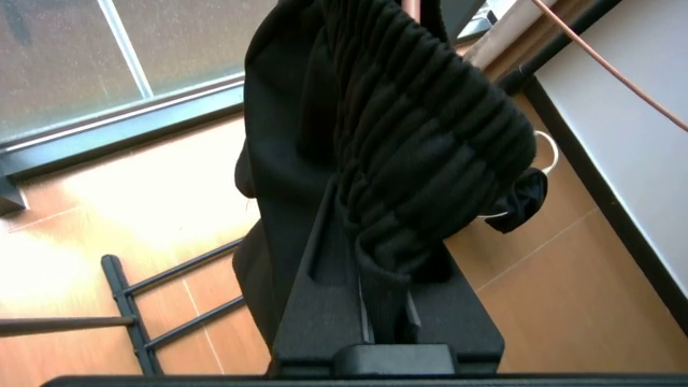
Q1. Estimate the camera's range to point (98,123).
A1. 1098 mm

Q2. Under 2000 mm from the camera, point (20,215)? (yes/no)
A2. yes

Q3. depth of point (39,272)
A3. 959 mm

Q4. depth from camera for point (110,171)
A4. 1090 mm

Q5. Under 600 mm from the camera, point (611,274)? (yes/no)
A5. no

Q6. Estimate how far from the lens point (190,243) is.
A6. 1060 mm

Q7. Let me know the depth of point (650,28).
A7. 1144 mm

